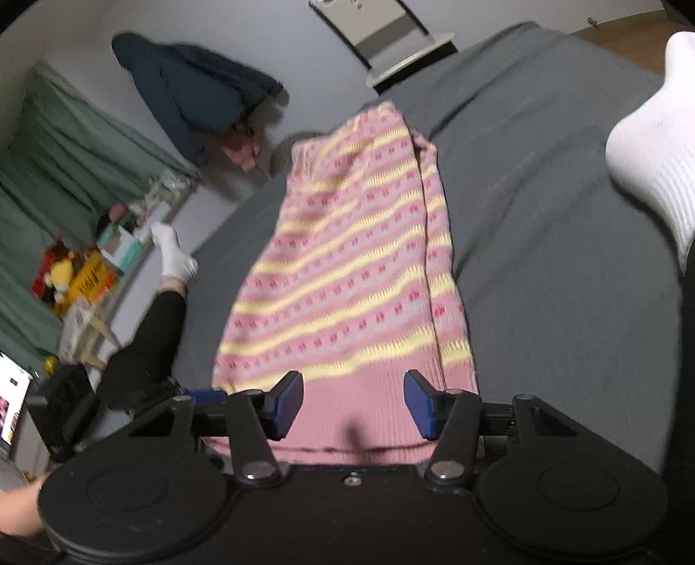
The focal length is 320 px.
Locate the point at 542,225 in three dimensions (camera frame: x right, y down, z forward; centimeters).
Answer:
(11.8, -4.8, 17.6)

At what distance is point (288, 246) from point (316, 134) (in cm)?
157.2

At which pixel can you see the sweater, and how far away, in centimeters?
(356, 270), 25.0 centimeters

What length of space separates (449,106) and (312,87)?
56.17 inches

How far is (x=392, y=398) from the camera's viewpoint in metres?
0.173

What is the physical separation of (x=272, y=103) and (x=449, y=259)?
1.725 meters

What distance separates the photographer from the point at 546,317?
0.148 meters

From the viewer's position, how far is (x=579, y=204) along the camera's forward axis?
0.163m

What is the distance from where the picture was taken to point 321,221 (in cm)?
32.2

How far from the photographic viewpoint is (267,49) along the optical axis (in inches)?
48.32

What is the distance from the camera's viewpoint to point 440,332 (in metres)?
0.178

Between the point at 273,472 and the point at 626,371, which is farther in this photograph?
the point at 626,371

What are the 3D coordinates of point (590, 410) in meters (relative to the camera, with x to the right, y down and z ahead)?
(0.104, 0.048, 0.109)

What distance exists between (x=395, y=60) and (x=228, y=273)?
46.64 inches

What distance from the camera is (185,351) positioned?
1.672 feet

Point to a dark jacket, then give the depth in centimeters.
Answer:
[191,91], 109.8 centimeters

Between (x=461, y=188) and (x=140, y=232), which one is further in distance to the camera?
(x=140, y=232)

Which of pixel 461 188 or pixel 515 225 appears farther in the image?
pixel 461 188

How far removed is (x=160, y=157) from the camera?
1.266 meters
